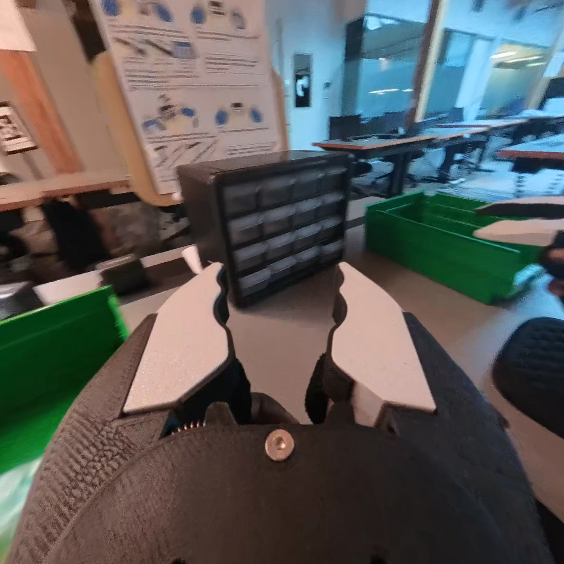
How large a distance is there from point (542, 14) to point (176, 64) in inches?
346.26

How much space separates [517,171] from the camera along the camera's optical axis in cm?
148.8

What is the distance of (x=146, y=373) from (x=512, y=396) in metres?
0.35

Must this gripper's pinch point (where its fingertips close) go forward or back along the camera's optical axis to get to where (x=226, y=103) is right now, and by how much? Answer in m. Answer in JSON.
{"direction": "forward", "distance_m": 0.318}

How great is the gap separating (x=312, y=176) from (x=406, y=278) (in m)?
0.26

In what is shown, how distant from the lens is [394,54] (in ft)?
14.86

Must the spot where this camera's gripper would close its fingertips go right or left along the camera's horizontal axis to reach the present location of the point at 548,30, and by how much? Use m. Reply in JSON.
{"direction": "right", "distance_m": 5.543}

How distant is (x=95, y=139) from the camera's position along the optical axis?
494.3cm

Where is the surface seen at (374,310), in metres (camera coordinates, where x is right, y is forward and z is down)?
(0.036, 0.091, 0.011)

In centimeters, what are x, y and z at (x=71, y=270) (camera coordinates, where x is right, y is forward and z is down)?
(-160.5, 180.4, -9.1)

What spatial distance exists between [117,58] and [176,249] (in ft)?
1.21

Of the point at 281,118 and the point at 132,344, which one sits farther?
the point at 281,118

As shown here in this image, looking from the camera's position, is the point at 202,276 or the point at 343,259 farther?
the point at 343,259

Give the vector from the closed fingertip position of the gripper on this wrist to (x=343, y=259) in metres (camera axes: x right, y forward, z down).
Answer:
(0.140, 0.392, -0.040)

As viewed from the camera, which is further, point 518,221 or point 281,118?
point 281,118

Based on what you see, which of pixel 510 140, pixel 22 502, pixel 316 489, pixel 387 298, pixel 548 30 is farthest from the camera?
pixel 548 30

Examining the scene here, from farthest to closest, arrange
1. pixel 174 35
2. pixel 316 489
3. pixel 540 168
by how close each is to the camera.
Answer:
pixel 540 168 > pixel 174 35 > pixel 316 489

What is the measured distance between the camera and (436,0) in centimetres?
320.1

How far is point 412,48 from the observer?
14.865 feet

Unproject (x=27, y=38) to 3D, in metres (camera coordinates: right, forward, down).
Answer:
(-1.708, 1.589, -1.635)

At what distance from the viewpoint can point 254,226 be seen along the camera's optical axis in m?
0.35

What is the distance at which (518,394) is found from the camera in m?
0.25

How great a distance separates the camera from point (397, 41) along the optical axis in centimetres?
445.4

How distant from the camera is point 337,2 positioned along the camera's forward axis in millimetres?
4278

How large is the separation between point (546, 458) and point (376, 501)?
30.2cm

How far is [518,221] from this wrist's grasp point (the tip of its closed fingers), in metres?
0.25

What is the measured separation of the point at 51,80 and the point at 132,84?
6599 mm
